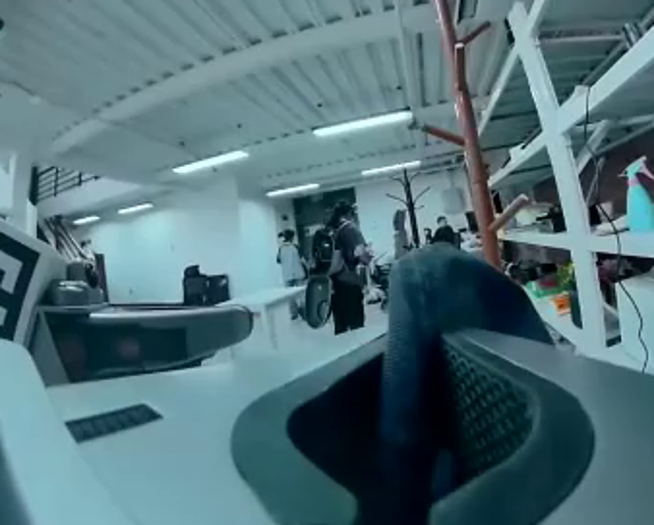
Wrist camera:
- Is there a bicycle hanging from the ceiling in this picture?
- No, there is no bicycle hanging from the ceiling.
- Which has more distance from the camera: the surface at (316, 169) or the surface at (227, 8)?
- The surface at (316, 169) is farther.
- Where along the depth axis is the surface at (235, 167), counting from the camera?
- I'd say 5.4m.
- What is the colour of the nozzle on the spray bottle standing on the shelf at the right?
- The nozzle of the spray bottle is pink.
- How far away from the viewer does the coat rack at (471, 142) sit?
- About 0.5m.
- what depth is the surface at (215, 14) at
- The surface at (215, 14) sits about 1.7m away.
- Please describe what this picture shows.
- The picture shows a large indoor workspace with a corrugated ceiling and strip lights, several people standing in the background, white shelving holding various items on the right, and a dark object in the foreground.
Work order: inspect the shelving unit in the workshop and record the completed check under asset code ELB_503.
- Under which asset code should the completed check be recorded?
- ELB_503
